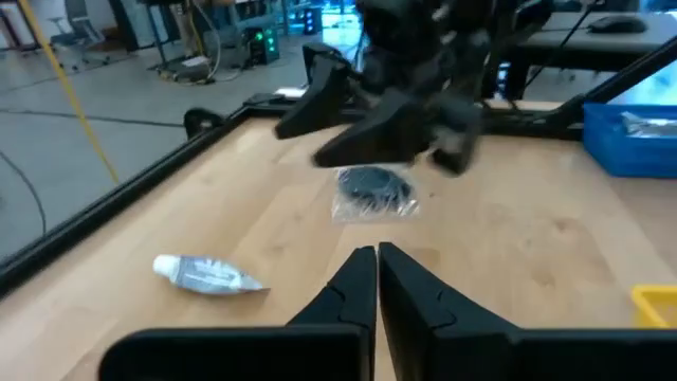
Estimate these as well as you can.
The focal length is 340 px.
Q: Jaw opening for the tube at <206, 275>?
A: About 3.0cm.
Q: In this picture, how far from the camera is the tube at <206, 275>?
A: About 27.4cm.
